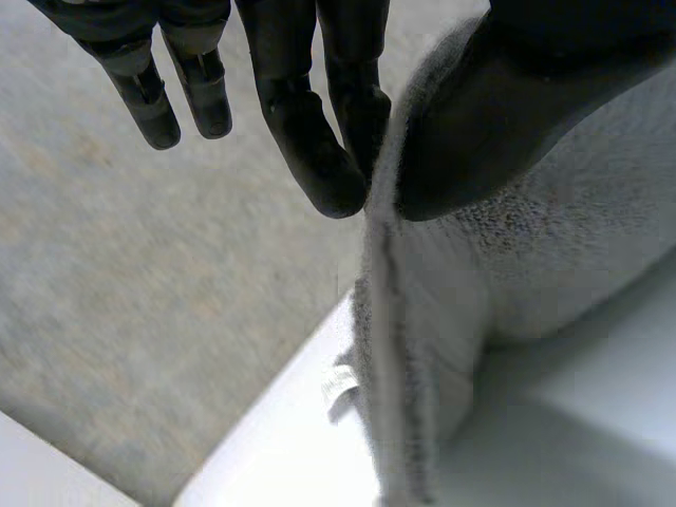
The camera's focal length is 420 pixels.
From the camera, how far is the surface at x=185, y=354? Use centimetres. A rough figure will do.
around 59 centimetres

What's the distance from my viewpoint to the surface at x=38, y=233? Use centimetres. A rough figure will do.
around 54 centimetres

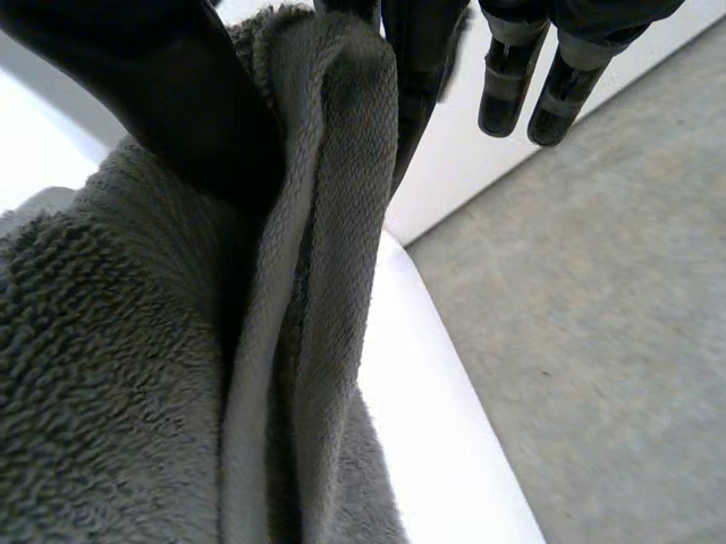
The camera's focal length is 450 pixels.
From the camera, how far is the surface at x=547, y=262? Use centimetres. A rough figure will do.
around 69 centimetres

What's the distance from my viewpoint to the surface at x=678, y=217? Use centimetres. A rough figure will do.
around 60 centimetres

